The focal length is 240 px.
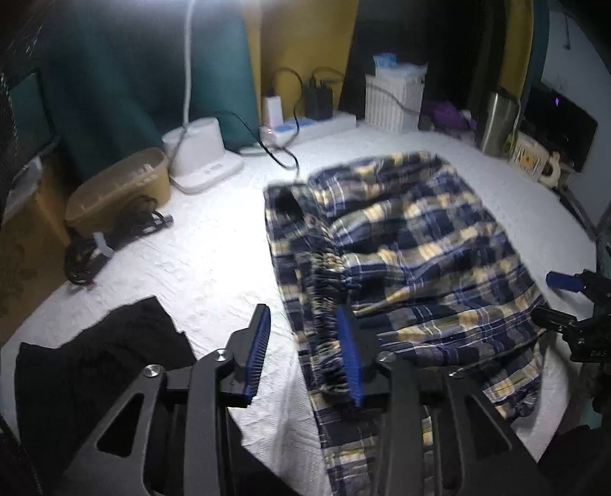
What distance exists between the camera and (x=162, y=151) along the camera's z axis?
0.840 feet

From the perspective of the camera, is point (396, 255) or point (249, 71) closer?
point (396, 255)

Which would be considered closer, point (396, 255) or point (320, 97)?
point (396, 255)

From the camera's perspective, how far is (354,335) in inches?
3.56

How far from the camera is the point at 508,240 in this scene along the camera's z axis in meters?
0.189

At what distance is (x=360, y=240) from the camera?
156mm

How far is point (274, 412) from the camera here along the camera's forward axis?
4.84 inches

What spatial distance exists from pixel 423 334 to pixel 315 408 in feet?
0.263

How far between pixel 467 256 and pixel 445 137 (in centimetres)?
40.6

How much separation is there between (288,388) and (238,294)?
8.4cm

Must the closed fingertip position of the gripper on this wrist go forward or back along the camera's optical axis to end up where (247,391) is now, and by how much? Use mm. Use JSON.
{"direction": "back", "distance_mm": 66}

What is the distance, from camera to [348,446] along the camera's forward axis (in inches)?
4.12

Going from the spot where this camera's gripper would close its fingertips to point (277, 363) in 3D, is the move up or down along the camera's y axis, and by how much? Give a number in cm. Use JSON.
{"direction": "down", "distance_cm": 3.7}

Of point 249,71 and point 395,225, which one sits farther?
point 249,71

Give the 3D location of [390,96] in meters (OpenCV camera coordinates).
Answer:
(0.153, -0.305, 0.352)

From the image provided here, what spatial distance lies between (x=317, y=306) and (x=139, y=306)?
0.504ft

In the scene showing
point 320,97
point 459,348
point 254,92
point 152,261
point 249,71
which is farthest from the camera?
point 320,97

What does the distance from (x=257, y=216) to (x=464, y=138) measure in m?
0.501

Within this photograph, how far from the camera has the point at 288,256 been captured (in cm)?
19.9

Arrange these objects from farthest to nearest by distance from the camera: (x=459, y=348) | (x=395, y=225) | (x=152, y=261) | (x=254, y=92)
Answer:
(x=254, y=92)
(x=152, y=261)
(x=395, y=225)
(x=459, y=348)

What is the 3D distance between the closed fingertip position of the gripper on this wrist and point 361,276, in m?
0.041

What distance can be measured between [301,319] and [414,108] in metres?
0.460

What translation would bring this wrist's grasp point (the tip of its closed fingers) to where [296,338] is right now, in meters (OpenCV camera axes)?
(-0.009, 0.021, 0.025)

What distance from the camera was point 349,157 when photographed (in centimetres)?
33.7

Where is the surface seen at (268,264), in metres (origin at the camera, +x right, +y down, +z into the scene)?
(-0.035, 0.006, 0.202)

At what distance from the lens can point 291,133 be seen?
35.1 centimetres

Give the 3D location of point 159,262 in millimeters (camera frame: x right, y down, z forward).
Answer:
(-151, 6, 202)
